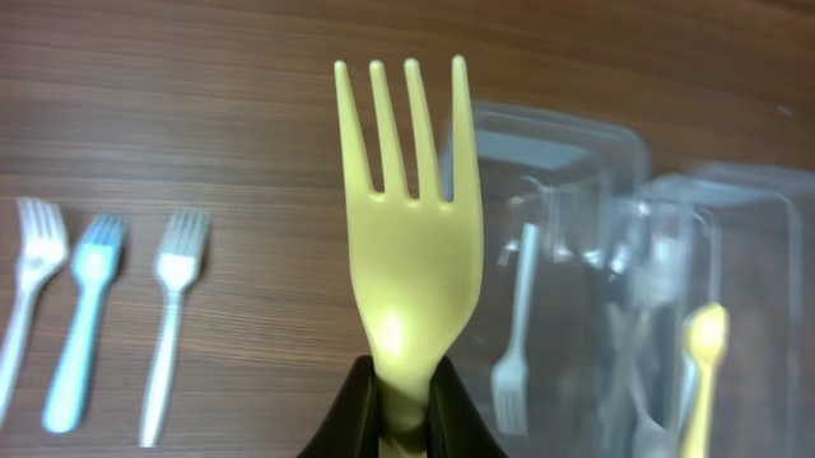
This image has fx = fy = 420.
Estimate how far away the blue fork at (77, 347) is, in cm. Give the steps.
True size ≈ 15.9 cm
Edge pixels: (59, 432), (106, 214)
Size in pixels = √((106 - 59)² + (432 - 214)²) = 223 px
Depth = focal length × true size / size in pixels = 420 × 15.9 / 223 = 29.9 cm
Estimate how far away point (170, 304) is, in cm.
31.0
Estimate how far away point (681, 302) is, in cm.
36.9
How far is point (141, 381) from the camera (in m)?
0.305
